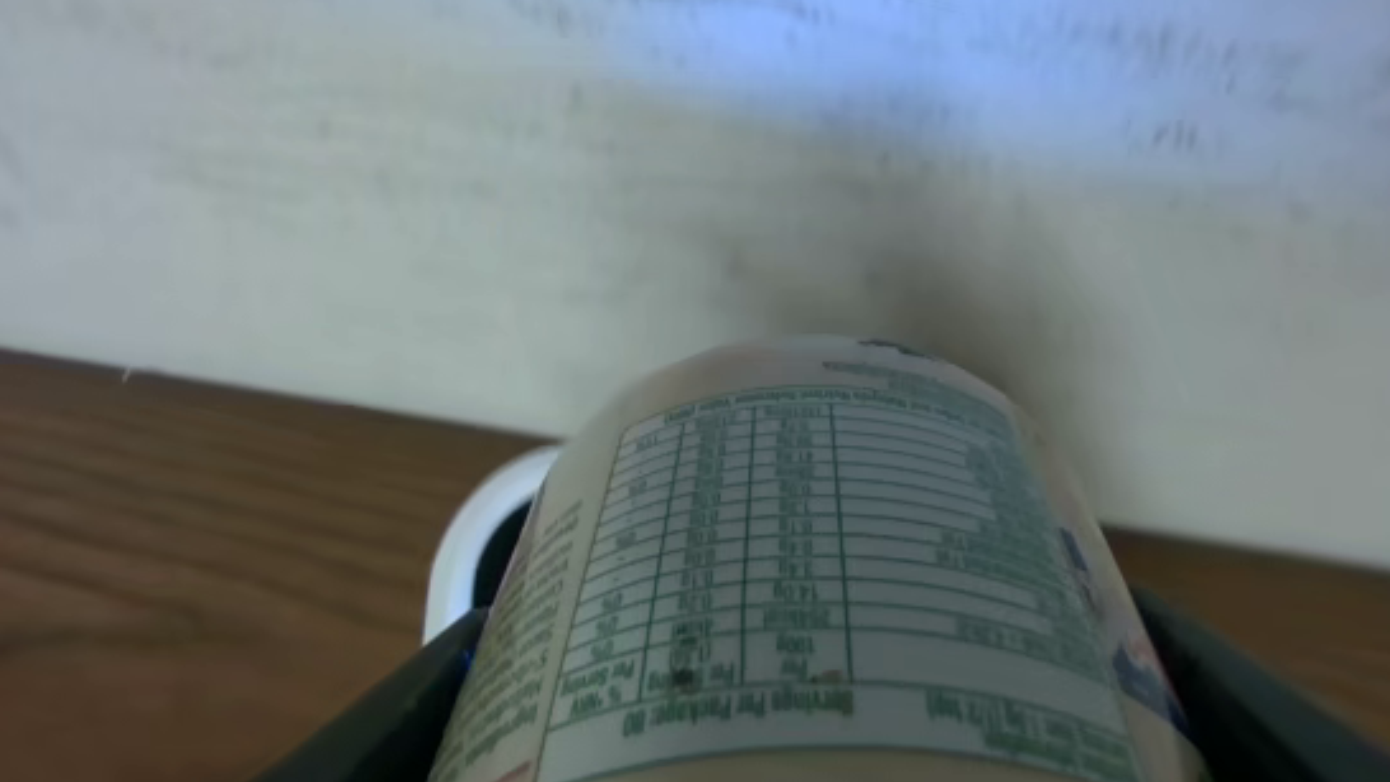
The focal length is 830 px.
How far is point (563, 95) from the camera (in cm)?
15.1
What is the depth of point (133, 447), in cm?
22.2
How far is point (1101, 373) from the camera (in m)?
0.194
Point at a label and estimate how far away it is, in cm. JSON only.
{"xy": [833, 602], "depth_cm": 6.4}
